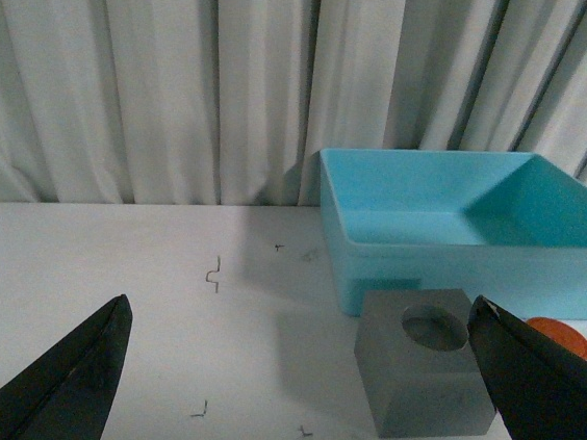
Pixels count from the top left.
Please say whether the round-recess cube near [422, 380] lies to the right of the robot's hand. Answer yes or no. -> yes
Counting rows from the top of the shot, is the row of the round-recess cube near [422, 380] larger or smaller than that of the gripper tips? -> larger
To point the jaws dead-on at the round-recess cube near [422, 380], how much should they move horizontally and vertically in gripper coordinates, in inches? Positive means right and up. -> 4.4, -7.2
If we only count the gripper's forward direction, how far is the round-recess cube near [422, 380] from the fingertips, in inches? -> 4.7
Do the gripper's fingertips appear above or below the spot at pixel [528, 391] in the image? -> above
